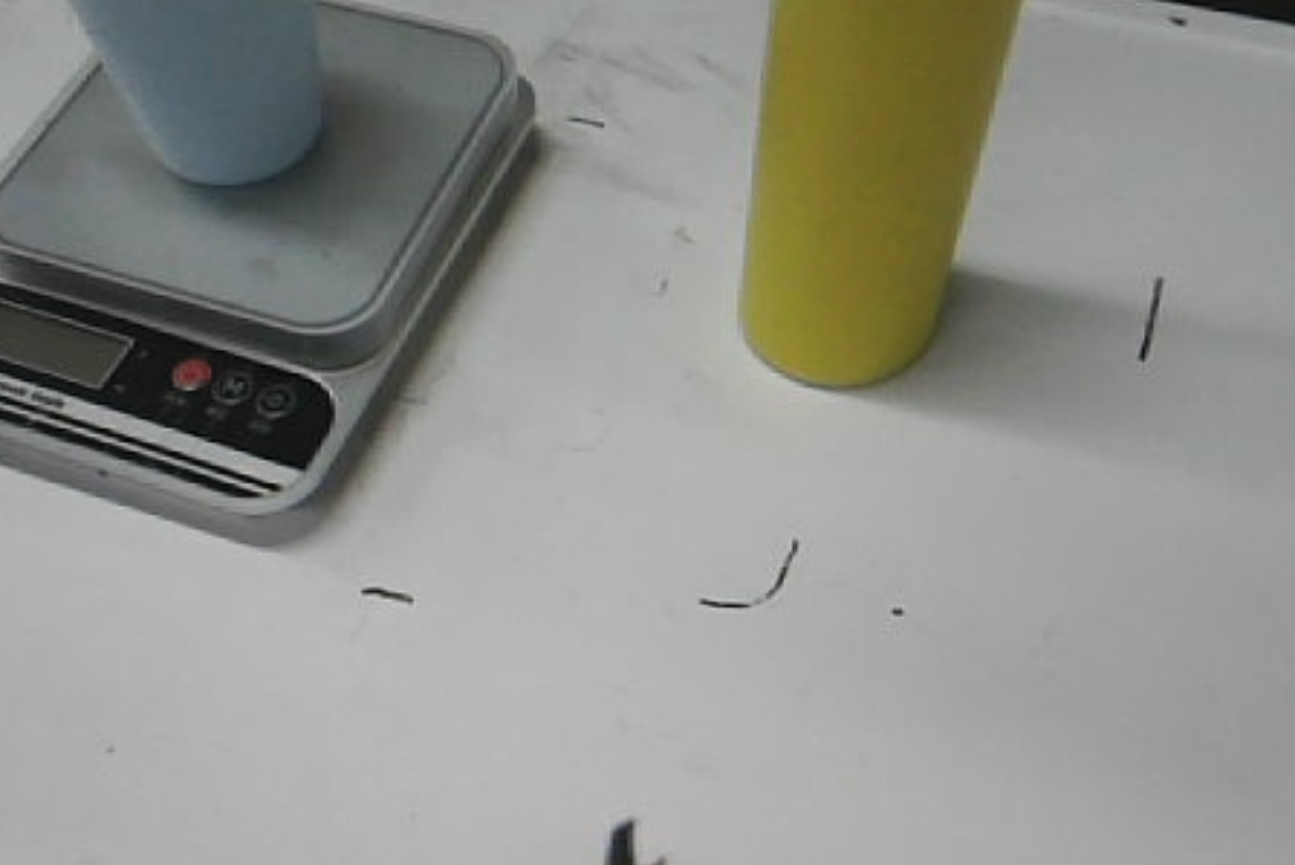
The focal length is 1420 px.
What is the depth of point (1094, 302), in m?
0.471
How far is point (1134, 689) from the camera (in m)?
0.394
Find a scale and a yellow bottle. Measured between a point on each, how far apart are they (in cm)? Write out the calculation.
Scale: pixel (166, 345), depth ≈ 44.2 cm
Yellow bottle: pixel (891, 30), depth ≈ 33.5 cm
Offset across the image ≈ 20.7 cm
Depth offset = 44.2 - 33.5 = 10.7 cm
Total distance = √(offset across the image² + depth offset²) = √(20.7² + 10.7²) = 23.3 cm
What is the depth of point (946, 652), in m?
0.402
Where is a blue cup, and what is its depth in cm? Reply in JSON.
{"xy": [198, 27], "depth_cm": 39.4}
